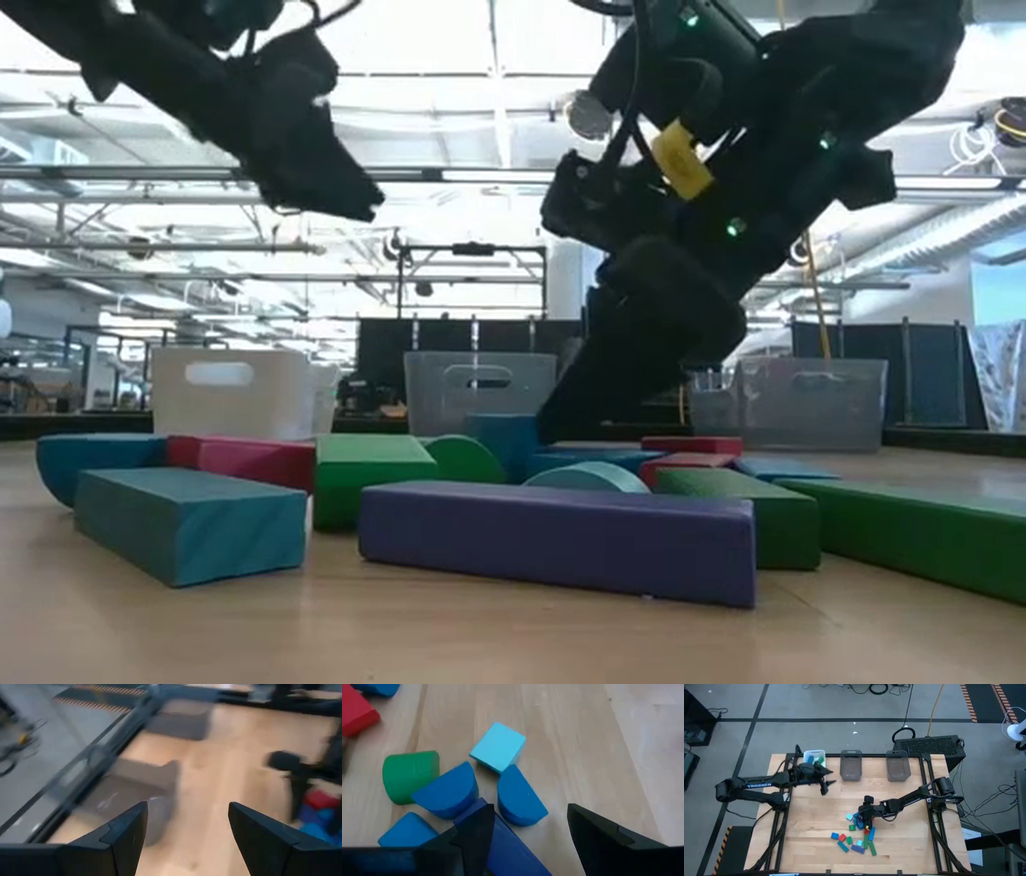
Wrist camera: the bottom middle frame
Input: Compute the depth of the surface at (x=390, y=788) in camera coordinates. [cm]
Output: roughly 11.4 cm
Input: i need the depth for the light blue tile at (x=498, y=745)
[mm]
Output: roughly 132 mm
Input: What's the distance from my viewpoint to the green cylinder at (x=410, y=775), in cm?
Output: roughly 11.6 cm
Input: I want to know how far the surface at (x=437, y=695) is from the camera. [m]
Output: roughly 0.166 m
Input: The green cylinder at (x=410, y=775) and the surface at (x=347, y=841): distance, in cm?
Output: roughly 5.9 cm
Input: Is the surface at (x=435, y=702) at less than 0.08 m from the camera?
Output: no
